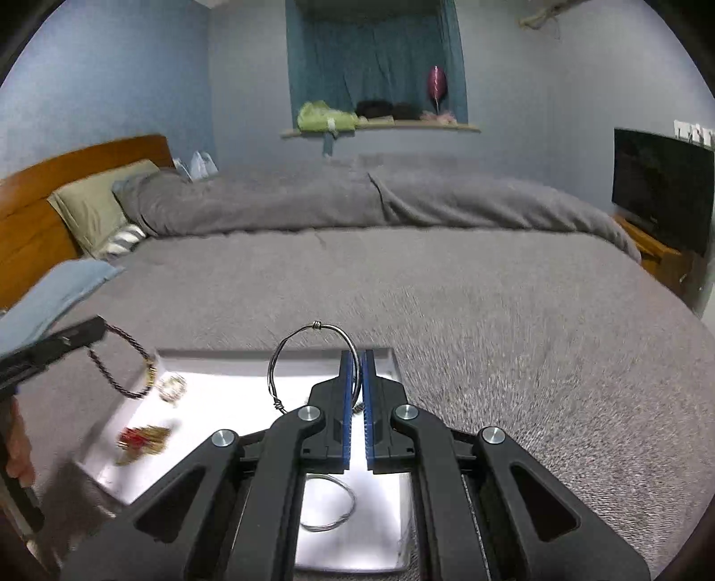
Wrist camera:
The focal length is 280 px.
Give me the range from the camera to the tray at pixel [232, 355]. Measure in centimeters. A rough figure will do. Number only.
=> 27
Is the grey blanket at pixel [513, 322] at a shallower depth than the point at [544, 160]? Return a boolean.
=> True
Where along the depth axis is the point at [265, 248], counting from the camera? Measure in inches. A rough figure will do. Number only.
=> 24
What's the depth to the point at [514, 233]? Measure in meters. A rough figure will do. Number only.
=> 0.57
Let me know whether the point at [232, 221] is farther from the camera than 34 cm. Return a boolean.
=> True
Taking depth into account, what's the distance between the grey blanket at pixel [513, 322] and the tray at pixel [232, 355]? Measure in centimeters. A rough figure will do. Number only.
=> 33
